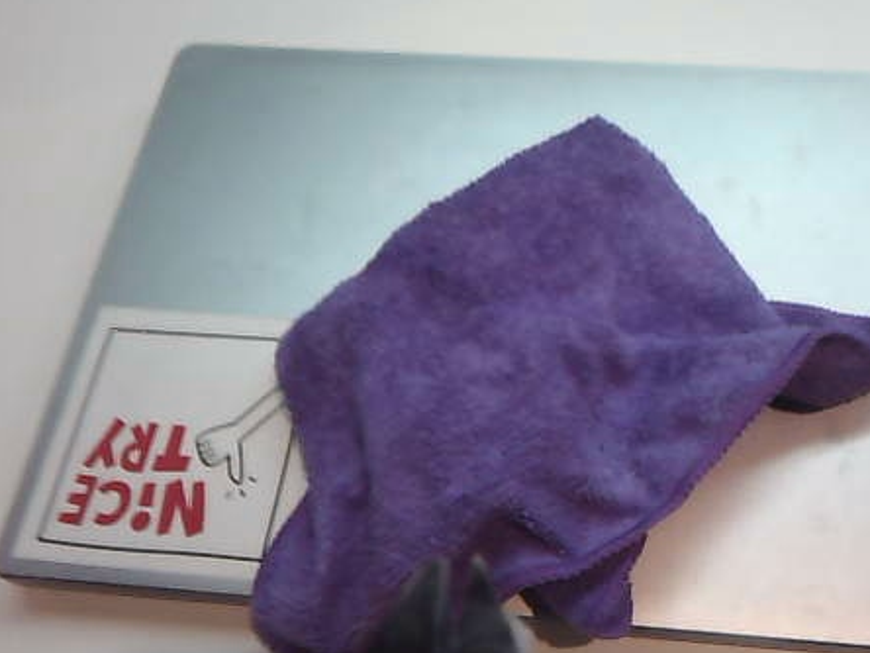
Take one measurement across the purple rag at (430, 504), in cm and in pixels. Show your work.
True span ≈ 19.7 cm
Edges: (275, 650), (718, 237)
Span in pixels = √((718 − 275)² + (650 − 237)²) = 606 px
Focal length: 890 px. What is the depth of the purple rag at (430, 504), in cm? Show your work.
Depth = focal length × true span / span in pixels = 890 × 19.7 / 606 = 28.9 cm
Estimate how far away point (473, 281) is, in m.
0.281
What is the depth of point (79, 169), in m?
0.397
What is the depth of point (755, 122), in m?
0.376
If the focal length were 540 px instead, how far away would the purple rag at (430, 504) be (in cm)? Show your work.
Depth = focal length × true span / span in pixels = 540 × 19.7 / 606 = 17.6 cm
